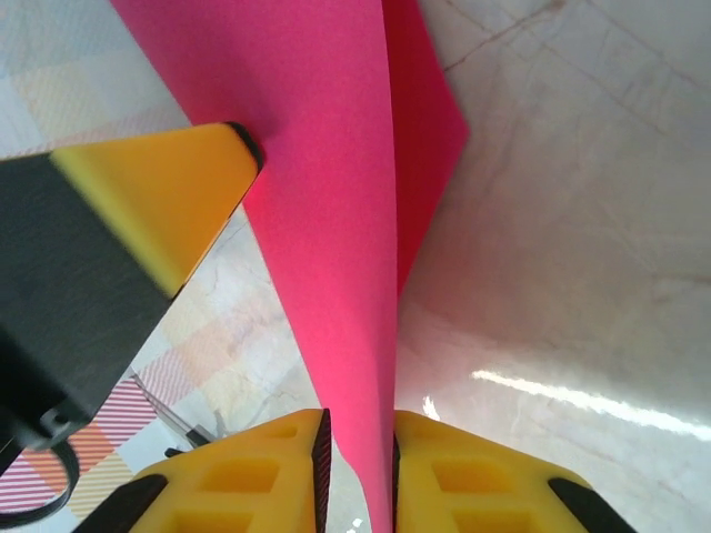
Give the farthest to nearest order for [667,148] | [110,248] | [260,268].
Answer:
[260,268] > [110,248] > [667,148]

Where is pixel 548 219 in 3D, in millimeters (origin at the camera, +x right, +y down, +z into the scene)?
(35, -9, 77)

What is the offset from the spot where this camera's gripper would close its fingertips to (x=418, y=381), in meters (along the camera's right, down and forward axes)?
(0.019, 0.000, 0.040)

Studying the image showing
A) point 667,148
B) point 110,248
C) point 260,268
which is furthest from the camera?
point 260,268

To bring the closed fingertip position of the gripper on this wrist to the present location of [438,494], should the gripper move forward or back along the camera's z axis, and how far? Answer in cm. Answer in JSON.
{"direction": "back", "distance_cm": 3.3}

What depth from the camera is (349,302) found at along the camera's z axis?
127 mm

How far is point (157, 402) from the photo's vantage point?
61.7 centimetres

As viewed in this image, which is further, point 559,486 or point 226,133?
point 226,133

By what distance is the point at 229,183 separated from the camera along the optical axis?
0.100m

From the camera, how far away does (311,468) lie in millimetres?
68

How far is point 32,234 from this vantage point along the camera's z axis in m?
0.080

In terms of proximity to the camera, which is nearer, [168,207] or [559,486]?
[559,486]

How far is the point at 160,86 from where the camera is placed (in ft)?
0.485

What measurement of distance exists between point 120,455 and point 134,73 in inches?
26.55

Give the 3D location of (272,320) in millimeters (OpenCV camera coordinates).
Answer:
(-33, 22, 185)

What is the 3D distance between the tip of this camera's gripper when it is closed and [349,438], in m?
0.083

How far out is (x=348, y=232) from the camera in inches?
4.39

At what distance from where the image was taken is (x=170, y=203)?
8.9cm

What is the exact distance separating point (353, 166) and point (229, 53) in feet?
0.150

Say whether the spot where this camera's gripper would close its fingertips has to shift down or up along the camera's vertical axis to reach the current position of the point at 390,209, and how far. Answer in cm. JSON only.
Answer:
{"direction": "up", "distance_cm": 4.8}

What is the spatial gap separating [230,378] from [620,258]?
25.2cm

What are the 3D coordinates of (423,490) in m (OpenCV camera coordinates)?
(0.010, 0.031, 0.061)

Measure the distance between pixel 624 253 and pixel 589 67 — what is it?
0.030 meters

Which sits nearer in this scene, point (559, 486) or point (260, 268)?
point (559, 486)

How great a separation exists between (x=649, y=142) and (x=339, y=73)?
0.185ft

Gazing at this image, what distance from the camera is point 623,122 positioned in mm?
62
